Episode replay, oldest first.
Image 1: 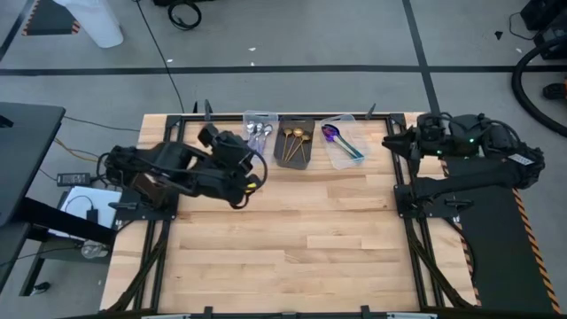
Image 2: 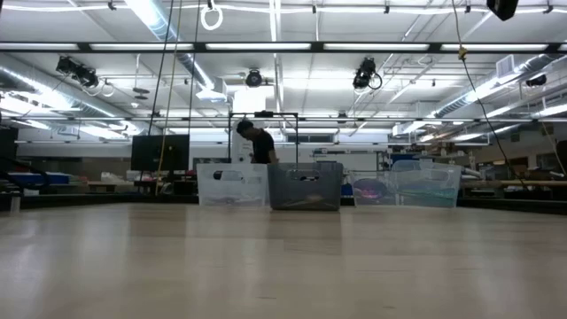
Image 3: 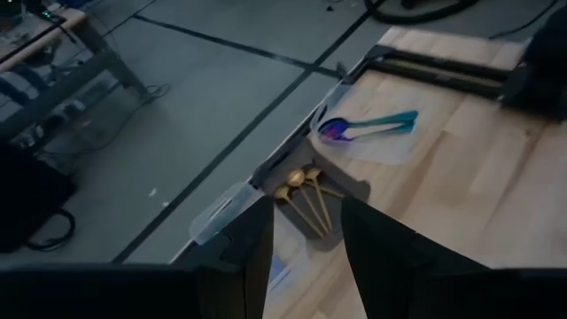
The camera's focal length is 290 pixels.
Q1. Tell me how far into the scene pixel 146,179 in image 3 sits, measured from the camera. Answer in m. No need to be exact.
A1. 2.0

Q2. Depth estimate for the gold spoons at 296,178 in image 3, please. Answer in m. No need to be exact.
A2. 0.6

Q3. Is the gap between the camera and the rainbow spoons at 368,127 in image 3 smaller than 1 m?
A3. Yes.

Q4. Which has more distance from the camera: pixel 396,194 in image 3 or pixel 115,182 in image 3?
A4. pixel 115,182 in image 3

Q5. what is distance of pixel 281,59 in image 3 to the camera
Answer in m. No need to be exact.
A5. 2.4

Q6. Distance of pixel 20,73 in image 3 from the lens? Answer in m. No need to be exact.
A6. 1.9

